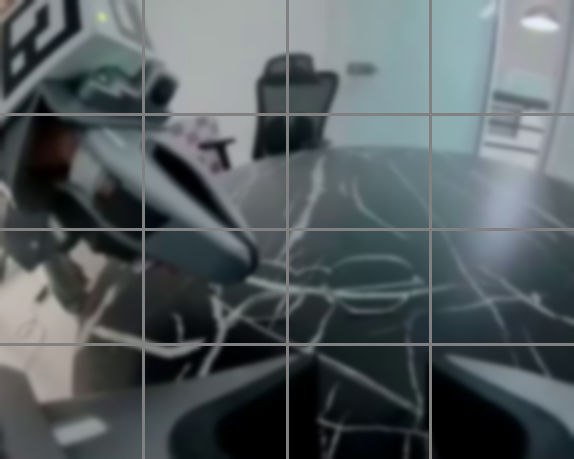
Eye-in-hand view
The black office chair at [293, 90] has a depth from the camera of 57.1 inches.
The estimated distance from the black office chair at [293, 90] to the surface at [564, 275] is 62.5 inches.
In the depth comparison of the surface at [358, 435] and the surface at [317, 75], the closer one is the surface at [358, 435].
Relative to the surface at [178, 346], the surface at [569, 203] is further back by 3.1 inches.
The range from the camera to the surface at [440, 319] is 5.7 inches.
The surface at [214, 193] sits 6.5 inches from the camera.
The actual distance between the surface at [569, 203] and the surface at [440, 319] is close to 14.9 inches.
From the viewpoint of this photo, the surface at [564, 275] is 5.5 inches away.
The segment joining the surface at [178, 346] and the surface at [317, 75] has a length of 60.7 inches.
